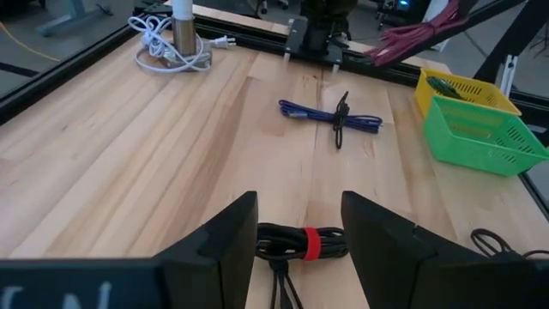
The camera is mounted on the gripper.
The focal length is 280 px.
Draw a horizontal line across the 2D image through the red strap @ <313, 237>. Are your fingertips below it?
Nope.
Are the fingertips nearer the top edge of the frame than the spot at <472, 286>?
Yep.
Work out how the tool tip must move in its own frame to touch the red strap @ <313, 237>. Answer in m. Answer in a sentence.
Using the gripper's own axes, the move from the fingertips to the red strap @ <313, 237> is 0.024 m right, 0.104 m down and 0.122 m forward.
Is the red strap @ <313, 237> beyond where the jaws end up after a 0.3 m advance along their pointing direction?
nope
